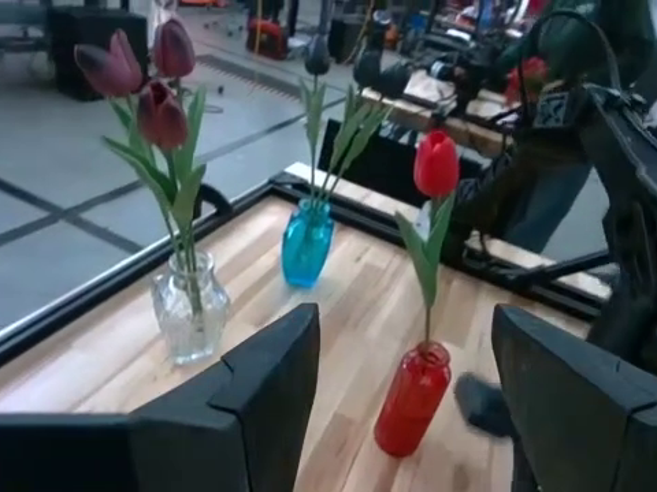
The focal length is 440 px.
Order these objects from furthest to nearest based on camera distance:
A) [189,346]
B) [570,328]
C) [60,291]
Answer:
[60,291], [570,328], [189,346]

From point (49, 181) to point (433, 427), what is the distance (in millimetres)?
2481

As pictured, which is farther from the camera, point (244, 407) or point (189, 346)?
point (189, 346)

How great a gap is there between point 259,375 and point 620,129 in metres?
0.402

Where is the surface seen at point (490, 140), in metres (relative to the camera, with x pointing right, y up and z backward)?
(0.606, 0.396, -1.602)

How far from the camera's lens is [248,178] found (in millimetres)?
2826

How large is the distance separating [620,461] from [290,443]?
0.053 meters

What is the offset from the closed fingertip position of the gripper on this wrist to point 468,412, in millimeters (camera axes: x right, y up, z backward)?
(76, -94, -186)

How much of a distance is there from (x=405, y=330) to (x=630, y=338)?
0.391 m

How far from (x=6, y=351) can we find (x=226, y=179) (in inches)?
92.65

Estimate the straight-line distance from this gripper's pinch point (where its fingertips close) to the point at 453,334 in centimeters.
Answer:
57.6

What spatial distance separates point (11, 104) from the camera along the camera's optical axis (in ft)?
9.891

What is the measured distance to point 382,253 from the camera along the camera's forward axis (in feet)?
2.615

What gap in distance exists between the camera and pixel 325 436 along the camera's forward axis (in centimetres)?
47.3

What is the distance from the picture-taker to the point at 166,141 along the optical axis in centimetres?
31.4

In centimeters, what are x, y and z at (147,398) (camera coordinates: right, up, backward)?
(-18.7, -15.9, -47.8)

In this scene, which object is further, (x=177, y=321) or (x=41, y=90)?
(x=41, y=90)

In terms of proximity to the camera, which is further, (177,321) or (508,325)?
(177,321)

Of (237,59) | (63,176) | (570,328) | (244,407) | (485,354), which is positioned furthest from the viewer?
(237,59)

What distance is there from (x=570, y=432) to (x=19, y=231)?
2.370 m

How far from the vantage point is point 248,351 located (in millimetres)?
78

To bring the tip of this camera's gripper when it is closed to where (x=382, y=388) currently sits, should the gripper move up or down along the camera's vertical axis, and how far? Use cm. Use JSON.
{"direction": "down", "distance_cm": 15.6}

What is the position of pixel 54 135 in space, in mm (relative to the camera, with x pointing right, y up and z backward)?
(-1622, 655, -2787)

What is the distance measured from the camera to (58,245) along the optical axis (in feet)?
6.536

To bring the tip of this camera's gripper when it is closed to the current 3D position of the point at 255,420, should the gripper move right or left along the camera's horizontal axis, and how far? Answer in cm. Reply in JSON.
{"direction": "left", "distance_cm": 3.1}

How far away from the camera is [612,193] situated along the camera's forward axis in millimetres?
316

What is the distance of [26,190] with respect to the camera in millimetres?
2271
